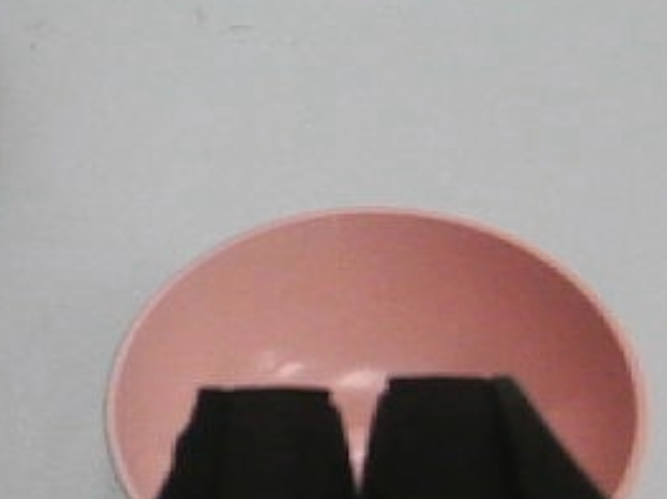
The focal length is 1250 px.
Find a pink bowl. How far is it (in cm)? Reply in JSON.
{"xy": [339, 301], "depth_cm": 37.2}
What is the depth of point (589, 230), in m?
0.45
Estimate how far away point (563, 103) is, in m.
0.51
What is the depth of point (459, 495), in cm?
9.2
